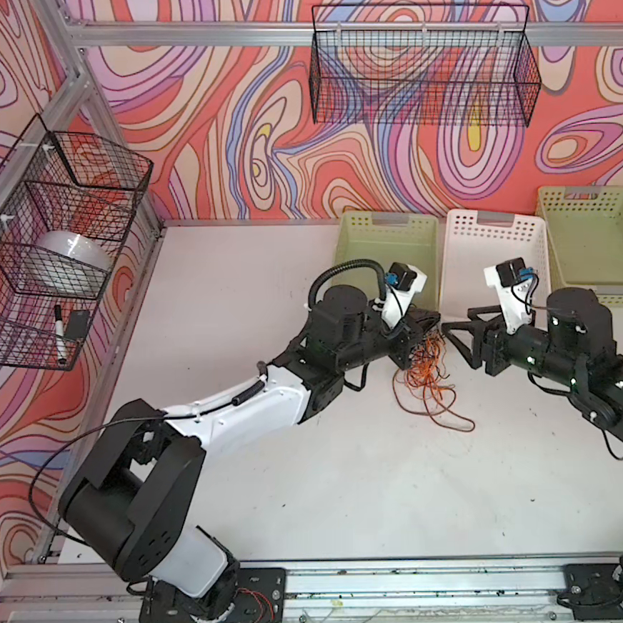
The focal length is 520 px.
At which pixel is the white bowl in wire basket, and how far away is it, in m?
(73, 246), 0.749 m
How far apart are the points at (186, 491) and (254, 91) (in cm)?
80.0
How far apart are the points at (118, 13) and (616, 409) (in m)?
0.984
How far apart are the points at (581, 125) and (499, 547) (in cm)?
82.8
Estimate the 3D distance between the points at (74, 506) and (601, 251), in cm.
110.4
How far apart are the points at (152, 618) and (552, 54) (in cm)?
113.1
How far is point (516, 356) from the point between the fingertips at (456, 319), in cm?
12.0
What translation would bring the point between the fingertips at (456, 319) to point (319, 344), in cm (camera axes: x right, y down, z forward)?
-18.9, 2.2, -10.2
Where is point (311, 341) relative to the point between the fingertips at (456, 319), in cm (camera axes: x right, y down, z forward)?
-19.9, 2.0, -9.6
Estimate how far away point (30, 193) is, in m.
0.769
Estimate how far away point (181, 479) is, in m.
0.439
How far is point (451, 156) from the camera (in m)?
1.161
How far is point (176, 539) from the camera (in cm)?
47.8
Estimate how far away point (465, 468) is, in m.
0.873
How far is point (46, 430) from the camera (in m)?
0.863
